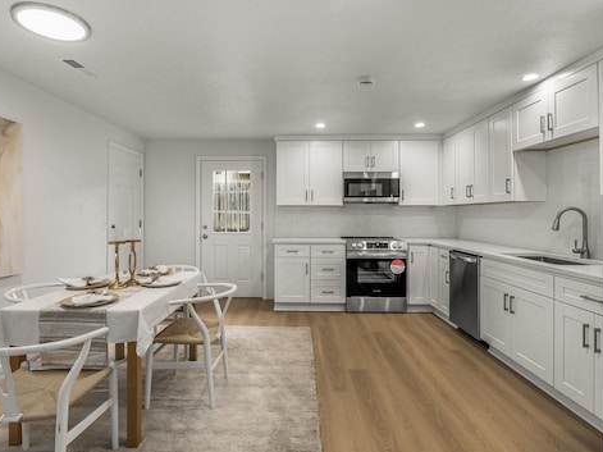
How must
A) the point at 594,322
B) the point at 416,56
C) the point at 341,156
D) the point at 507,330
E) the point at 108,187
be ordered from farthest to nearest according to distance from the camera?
the point at 341,156, the point at 108,187, the point at 507,330, the point at 416,56, the point at 594,322

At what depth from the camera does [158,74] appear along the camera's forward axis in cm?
289

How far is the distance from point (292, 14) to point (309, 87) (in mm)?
1171

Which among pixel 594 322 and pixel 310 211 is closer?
pixel 594 322

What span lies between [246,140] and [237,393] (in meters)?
3.83

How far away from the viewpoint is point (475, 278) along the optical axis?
357cm

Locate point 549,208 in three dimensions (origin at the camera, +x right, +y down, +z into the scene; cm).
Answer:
(229, -17, 346)

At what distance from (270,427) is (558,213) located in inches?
112

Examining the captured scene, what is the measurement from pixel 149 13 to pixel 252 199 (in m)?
3.60

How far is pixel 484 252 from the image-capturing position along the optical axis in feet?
11.2

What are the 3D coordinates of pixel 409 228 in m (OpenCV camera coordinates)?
(1.57, 0.04, 5.46)

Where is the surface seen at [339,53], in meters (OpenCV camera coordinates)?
(0.26, -1.19, 2.51)

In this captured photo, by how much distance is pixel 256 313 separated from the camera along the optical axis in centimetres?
474

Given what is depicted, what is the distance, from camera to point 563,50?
2.54 m

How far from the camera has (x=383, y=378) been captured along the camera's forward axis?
287 cm

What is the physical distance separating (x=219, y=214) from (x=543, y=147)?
4075 millimetres

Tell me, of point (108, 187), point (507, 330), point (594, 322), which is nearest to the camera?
point (594, 322)

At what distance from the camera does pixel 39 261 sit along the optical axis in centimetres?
319

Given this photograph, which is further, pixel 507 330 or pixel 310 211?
pixel 310 211

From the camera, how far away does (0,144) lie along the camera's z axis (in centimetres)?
270

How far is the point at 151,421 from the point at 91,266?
7.85 ft

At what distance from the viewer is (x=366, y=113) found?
405 centimetres

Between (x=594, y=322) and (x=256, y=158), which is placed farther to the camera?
(x=256, y=158)
